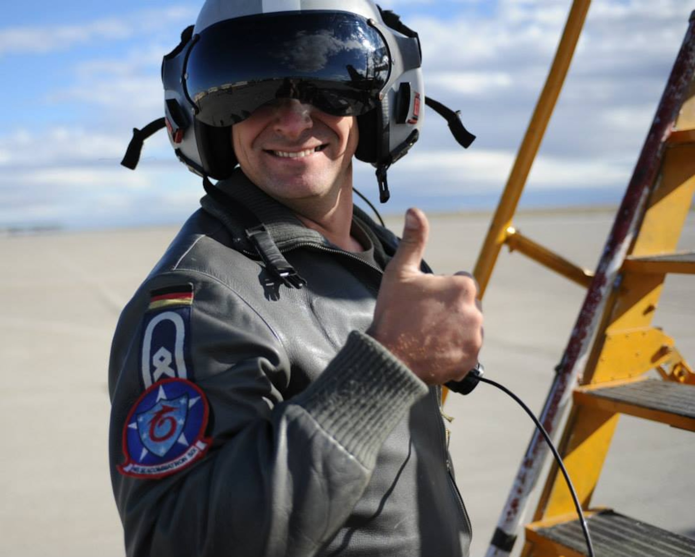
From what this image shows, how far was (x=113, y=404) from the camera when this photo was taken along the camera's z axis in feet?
3.93

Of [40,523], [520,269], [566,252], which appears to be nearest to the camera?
[40,523]

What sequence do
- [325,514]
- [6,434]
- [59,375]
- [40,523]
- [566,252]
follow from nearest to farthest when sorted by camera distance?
[325,514] → [40,523] → [6,434] → [59,375] → [566,252]

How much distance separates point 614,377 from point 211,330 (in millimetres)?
1520

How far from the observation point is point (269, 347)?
1.22 metres

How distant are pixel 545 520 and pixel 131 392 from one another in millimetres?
1451

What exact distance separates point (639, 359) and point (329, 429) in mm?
1594

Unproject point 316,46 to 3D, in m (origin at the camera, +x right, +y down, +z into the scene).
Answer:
(-0.06, -0.44, 1.48)

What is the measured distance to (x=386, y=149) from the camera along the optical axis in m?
1.77

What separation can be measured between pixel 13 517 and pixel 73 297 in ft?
20.9

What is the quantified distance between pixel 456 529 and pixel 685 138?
4.44 ft

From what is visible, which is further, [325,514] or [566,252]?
[566,252]

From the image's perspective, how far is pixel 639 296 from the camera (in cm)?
230

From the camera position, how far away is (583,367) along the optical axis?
2.28 metres

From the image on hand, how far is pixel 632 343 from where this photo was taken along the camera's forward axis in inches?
92.0

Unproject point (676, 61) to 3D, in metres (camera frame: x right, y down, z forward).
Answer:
(0.95, -0.62, 2.24)

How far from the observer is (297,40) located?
4.83ft

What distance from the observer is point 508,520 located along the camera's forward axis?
2230mm

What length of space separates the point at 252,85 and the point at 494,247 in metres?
1.19

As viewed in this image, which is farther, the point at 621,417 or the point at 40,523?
the point at 621,417

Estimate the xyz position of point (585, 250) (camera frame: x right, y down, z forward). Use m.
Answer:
(4.39, -0.52, 14.37)

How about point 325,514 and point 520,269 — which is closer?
point 325,514

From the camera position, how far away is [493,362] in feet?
20.2
